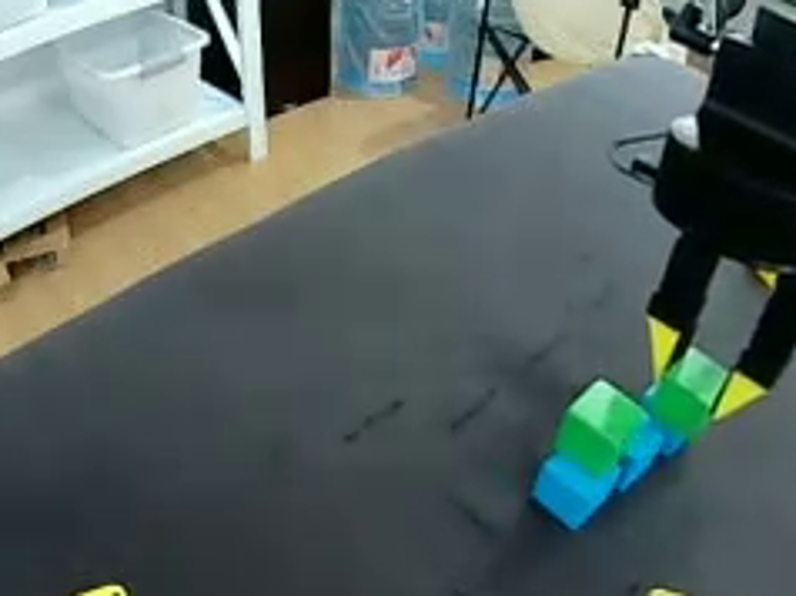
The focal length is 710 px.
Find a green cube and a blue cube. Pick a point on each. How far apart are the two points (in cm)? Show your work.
Green cube: at (600, 426), depth ≈ 31.5 cm
Blue cube: at (570, 493), depth ≈ 33.2 cm
Difference across the image ≈ 3.6 cm
Depth difference = 33.2 − 31.5 = 1.7 cm
Total distance = √(difference across the image² + depth difference²) = √(3.6² + 1.7²) = 4.0 cm
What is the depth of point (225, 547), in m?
0.327
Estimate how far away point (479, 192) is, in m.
0.539
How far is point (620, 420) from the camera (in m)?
0.319
